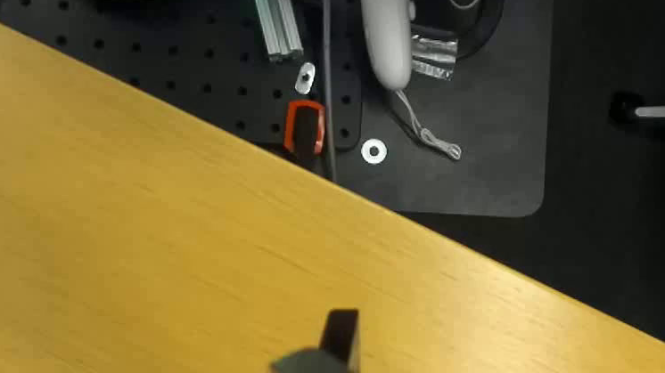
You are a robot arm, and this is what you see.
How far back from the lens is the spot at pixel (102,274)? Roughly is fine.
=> 14 inches
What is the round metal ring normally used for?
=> spreading the load under a bolt or nut
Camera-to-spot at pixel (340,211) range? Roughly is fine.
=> 14 inches
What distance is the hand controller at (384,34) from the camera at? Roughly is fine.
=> 18 inches
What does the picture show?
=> A yellowish wooden surface fills the lower left, with a white device with a cord, a metal washer, an orange and black object and metal parts on dark surfaces beyond it.
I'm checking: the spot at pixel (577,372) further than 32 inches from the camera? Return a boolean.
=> false
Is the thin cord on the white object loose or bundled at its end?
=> bundled
